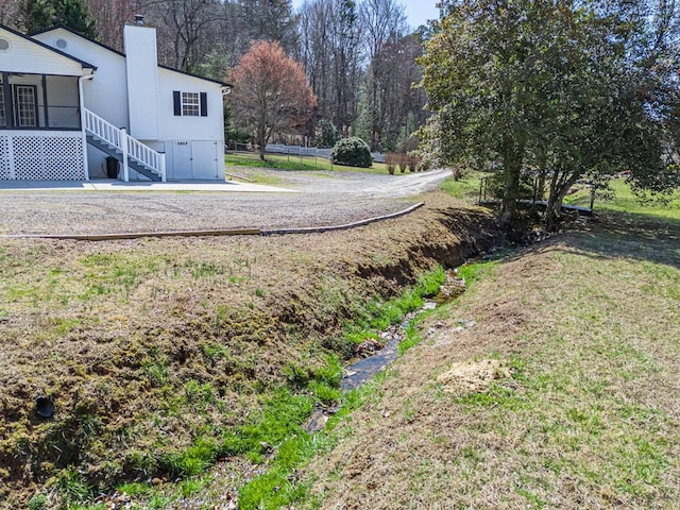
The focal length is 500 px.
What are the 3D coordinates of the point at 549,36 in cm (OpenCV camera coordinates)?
(595, -619, 1427)

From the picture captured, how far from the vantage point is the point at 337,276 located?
9070 millimetres

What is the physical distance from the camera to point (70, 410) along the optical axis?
468cm

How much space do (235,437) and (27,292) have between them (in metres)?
3.34

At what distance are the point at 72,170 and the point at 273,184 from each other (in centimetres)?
912

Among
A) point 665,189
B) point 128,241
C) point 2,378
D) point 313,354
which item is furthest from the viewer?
point 665,189

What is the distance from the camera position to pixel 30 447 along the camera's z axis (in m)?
4.32

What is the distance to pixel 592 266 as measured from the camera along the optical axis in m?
10.0

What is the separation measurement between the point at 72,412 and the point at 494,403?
392 centimetres

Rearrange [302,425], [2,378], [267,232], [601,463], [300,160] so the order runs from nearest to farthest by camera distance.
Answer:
[601,463]
[2,378]
[302,425]
[267,232]
[300,160]

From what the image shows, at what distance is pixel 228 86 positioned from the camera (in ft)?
84.7

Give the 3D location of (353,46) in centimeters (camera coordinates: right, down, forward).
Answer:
(158, -2481, 5981)

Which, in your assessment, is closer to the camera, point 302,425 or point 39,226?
point 302,425

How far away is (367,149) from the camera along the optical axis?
136ft

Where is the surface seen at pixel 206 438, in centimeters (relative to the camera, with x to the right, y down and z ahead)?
(-135, 186, 511)

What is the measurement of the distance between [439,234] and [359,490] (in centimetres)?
1053

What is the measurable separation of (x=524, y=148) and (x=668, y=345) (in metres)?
10.3

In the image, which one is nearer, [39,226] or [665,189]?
[39,226]

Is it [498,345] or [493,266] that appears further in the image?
[493,266]

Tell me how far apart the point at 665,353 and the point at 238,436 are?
15.9 ft

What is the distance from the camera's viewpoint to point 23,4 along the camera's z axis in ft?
98.8

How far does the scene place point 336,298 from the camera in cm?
848

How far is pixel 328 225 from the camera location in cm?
1190
